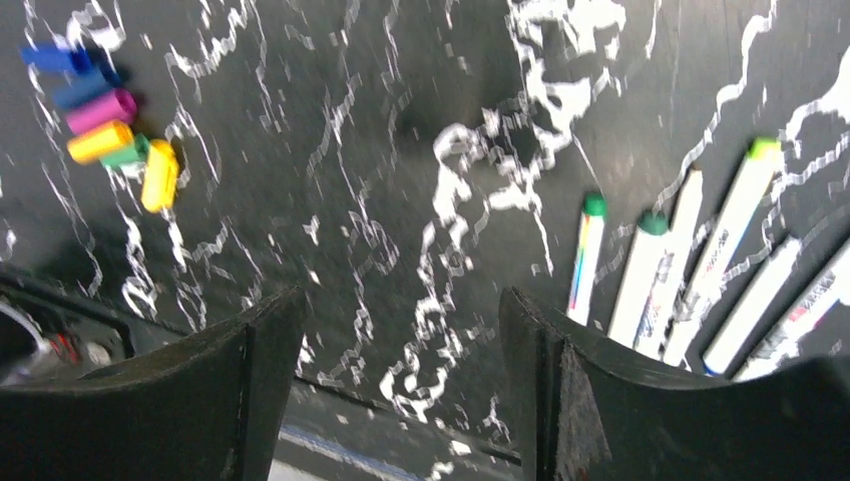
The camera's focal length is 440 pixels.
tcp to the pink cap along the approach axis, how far 12.4 centimetres
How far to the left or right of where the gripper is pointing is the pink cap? left by 15.5 centimetres
